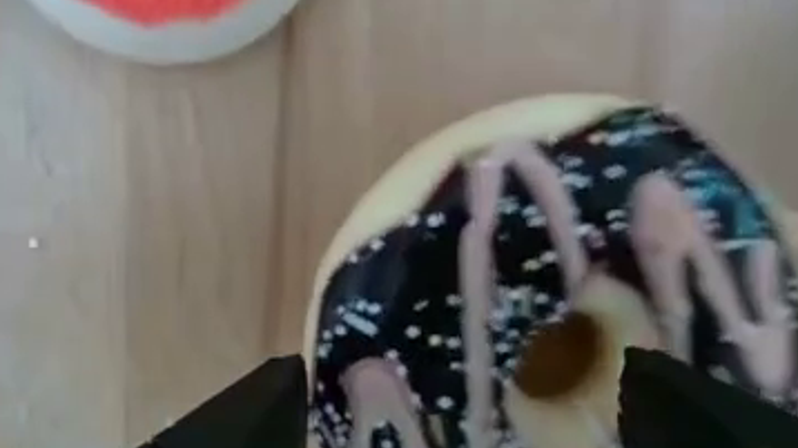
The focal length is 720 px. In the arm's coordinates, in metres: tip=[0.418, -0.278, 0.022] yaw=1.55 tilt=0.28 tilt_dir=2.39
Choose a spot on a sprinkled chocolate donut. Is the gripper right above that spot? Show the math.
Sprinkled chocolate donut: pixel (567, 359)
Where the gripper would land: (458, 369)
Error right in the picture: about 0.011 m
Error up in the picture: about 0.005 m
Picture right, in the arm's axes = (cos(yaw), sin(yaw)) = (cos(1.55), sin(1.55)) = (0.021, 1.000)
Picture up, in the arm's axes = (-sin(yaw), cos(yaw)) = (-1.000, 0.021)
Move = error right * picture right + error up * picture up = 0.011 * (0.021, 1.000) + 0.005 * (-1.000, 0.021) = (-0.005, 0.011) m
Goal = tip + move = (0.418, -0.278) + (-0.005, 0.011) = (0.413, -0.267) m
Distance to move = sqrt((-0.005)^2 + 0.011^2) = 0.012 m
Lined up (within 0.02 m)? 0.012 < 0.02, so yes
